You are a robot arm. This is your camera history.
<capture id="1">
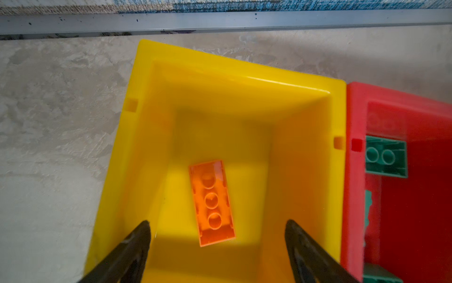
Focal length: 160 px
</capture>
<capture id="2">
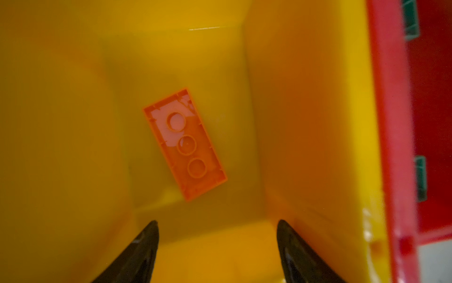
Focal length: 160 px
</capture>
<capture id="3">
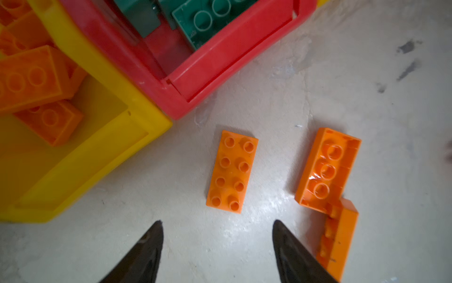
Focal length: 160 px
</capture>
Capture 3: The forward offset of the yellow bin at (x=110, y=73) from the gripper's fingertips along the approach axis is 19 mm.
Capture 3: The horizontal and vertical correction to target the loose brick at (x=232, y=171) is 15 mm right and 2 mm up.
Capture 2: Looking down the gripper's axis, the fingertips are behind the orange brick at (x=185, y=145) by 41 mm.
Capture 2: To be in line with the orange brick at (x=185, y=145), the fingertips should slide 22 mm left.
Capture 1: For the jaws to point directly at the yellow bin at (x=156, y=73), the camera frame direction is up.
